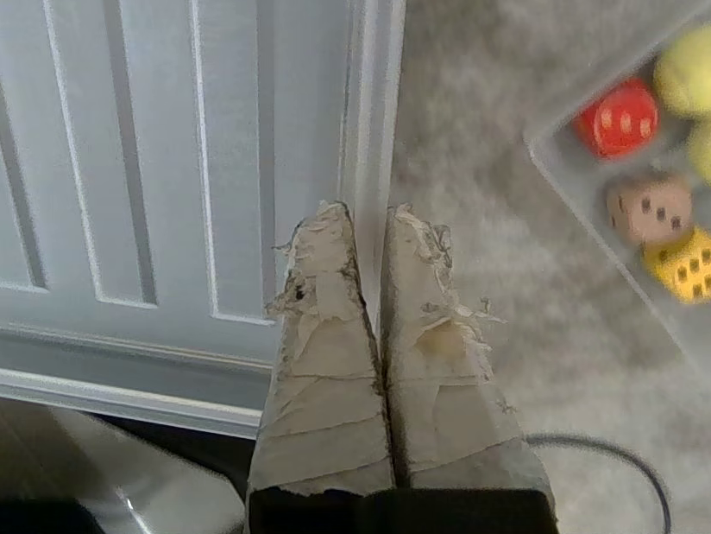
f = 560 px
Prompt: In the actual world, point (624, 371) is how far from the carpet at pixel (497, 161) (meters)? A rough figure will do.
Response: 0.25

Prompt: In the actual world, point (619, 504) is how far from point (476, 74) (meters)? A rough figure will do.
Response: 0.48

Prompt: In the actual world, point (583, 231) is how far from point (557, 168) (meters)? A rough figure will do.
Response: 0.06

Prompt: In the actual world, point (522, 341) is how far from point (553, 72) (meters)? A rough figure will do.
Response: 0.25

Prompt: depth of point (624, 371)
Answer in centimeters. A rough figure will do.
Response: 56

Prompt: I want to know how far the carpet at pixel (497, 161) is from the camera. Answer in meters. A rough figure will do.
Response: 0.50

